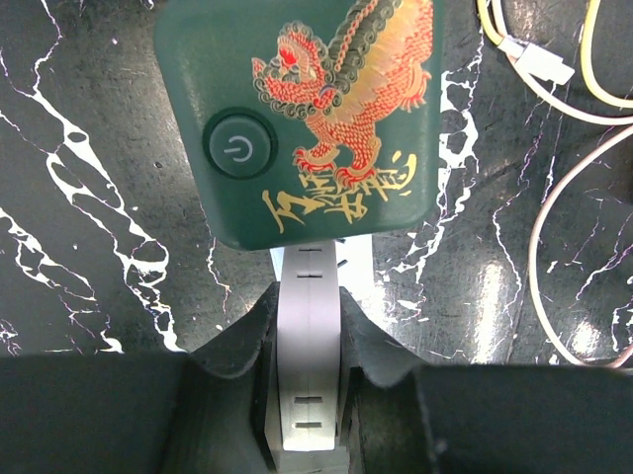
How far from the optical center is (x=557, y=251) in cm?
21.1

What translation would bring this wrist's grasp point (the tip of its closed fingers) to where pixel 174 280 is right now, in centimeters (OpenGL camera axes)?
(-7.4, -0.2, -5.5)

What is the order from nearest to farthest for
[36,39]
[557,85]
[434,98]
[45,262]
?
[434,98]
[36,39]
[557,85]
[45,262]

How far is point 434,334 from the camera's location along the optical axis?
9.40 inches

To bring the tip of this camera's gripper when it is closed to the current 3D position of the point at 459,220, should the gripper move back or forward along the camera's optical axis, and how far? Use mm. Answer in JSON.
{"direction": "forward", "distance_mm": 47}

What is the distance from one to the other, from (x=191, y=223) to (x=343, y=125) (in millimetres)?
127

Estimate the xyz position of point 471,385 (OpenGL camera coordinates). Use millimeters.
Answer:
(13, -13, -33)

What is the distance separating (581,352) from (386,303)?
0.149m

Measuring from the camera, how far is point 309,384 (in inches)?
3.77

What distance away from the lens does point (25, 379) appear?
0.107ft

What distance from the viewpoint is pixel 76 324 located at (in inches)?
8.45

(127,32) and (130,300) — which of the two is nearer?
(127,32)

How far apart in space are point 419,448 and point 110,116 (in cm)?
16.7

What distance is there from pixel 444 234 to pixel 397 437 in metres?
0.158

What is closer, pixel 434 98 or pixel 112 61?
pixel 434 98

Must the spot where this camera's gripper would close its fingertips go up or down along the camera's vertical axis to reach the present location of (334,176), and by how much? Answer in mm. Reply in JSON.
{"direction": "up", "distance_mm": 34}

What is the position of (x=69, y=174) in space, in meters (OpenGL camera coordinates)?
(-0.110, 0.029, -0.169)

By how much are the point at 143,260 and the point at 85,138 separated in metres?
0.064

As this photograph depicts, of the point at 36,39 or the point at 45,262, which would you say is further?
the point at 45,262

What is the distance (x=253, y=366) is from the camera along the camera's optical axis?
2.65 inches

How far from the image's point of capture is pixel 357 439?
0.075 m

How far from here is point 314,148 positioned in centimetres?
8.2

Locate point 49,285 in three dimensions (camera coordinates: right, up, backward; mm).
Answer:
(-140, -24, -200)

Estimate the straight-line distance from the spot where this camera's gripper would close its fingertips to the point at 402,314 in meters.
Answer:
0.097

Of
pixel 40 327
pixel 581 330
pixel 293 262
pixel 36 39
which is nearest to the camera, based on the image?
pixel 293 262

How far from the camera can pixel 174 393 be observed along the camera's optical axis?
0.034 m

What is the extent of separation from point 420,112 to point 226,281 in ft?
0.502
